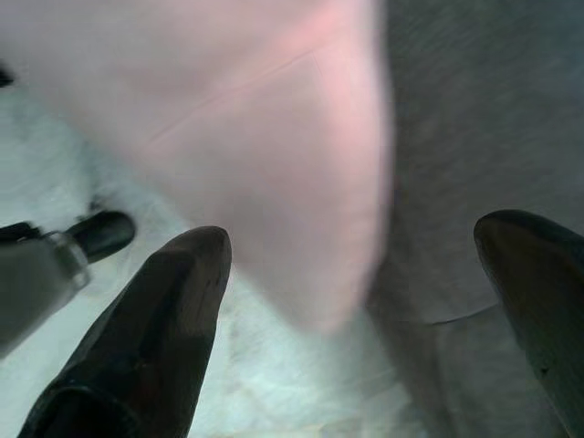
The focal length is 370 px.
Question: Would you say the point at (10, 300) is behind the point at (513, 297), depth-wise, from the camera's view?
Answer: yes

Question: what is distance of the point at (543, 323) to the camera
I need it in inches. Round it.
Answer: about 3 inches

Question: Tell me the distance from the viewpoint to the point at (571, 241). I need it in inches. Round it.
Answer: about 3 inches

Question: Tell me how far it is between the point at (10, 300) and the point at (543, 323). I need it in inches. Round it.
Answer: about 13 inches

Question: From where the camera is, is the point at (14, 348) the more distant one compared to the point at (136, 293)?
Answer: yes

